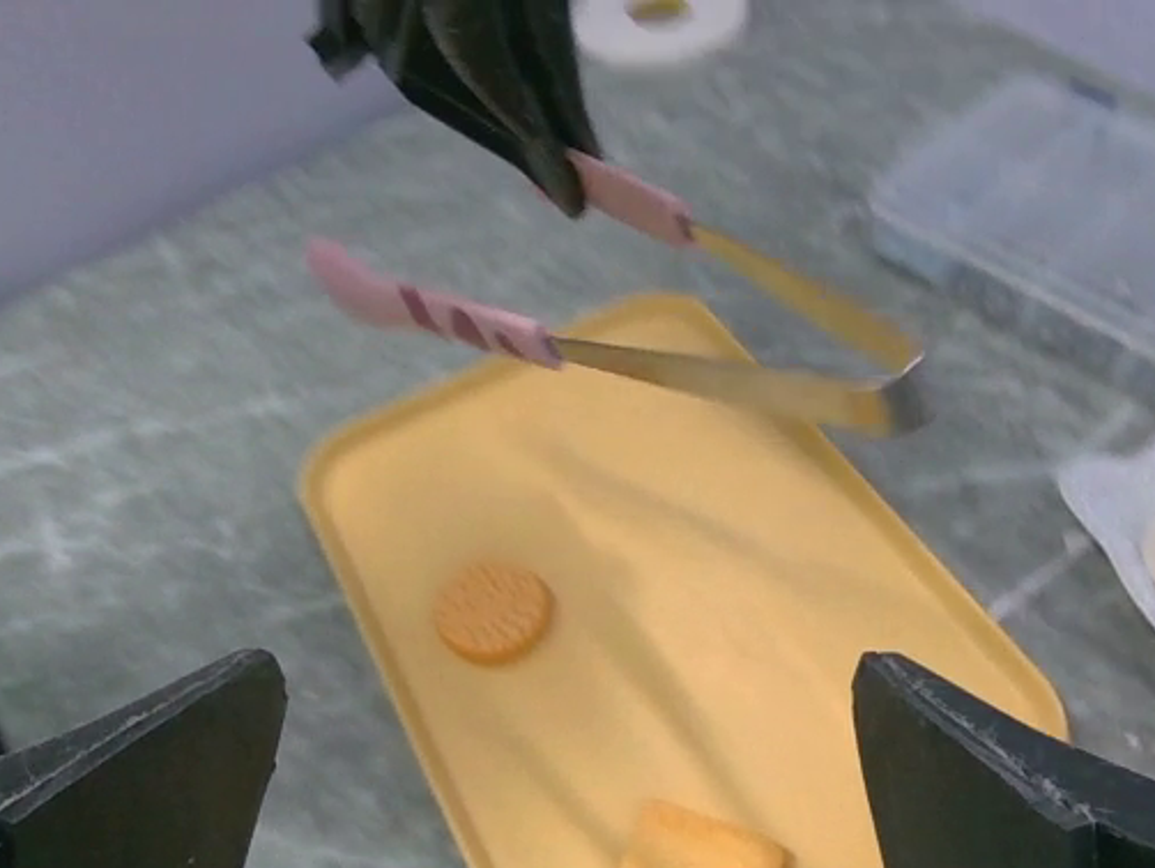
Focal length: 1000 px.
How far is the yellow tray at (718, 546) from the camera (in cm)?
42.3
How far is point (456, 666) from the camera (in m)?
0.419
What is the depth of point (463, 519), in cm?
46.3
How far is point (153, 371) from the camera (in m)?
0.547
